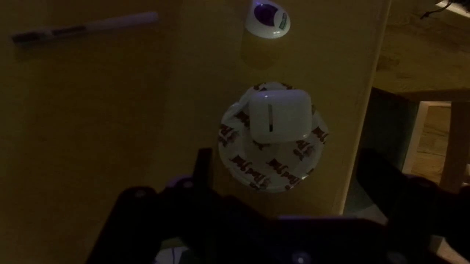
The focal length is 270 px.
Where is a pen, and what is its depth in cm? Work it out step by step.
Location: (84, 27)
Edge pixels: (12, 39), (157, 15)
Span in pixels = √((157 - 12)² + (39 - 15)²) = 147 px
Real span ≈ 14.4 cm
Distance = focal length · real span / span in pixels = 270 · 14.4 / 147 = 26.4 cm
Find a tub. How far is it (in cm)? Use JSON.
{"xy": [271, 168], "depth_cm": 24.2}
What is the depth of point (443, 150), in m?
1.365
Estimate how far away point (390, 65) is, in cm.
127.8
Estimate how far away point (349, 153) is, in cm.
34.5
